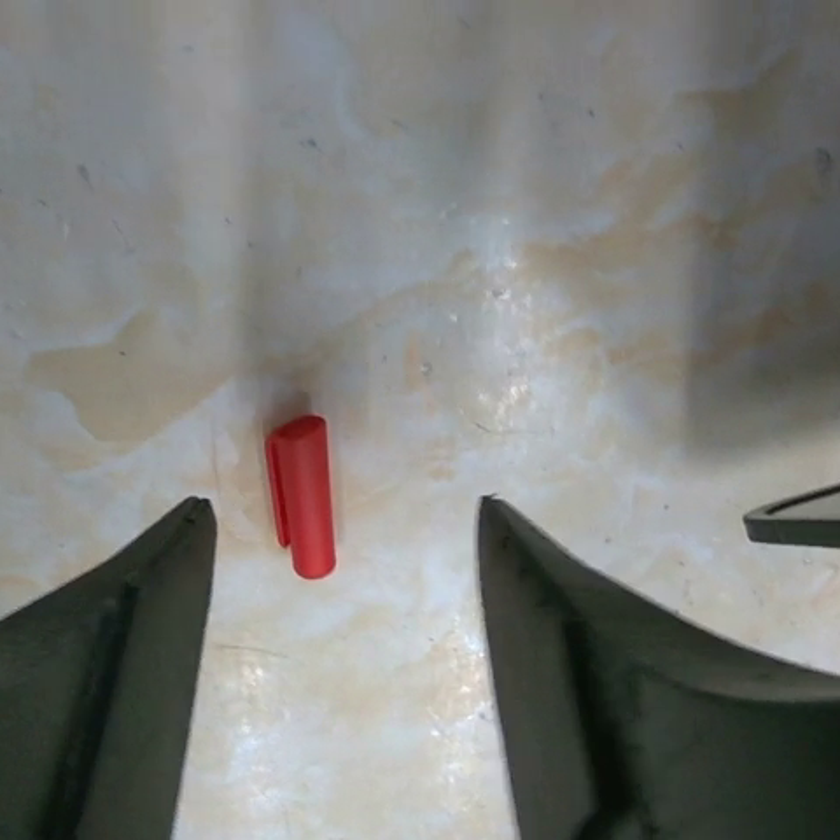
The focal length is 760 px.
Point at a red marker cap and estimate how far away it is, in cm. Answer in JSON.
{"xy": [298, 441], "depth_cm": 17.2}
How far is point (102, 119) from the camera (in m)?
0.147
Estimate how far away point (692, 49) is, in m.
0.158
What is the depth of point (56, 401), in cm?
16.9
